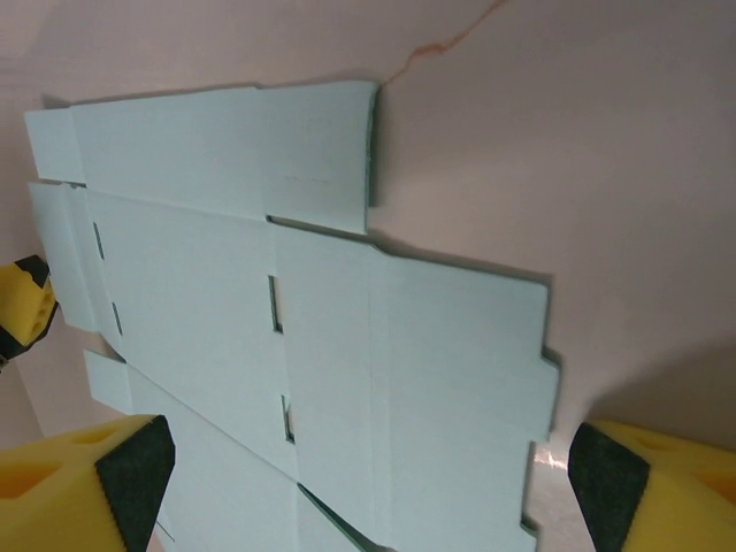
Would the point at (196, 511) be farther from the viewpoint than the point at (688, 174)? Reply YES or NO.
YES
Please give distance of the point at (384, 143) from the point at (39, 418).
Around 69.4 centimetres
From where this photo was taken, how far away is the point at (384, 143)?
Around 10.4 centimetres
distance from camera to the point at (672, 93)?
Around 6.7 centimetres
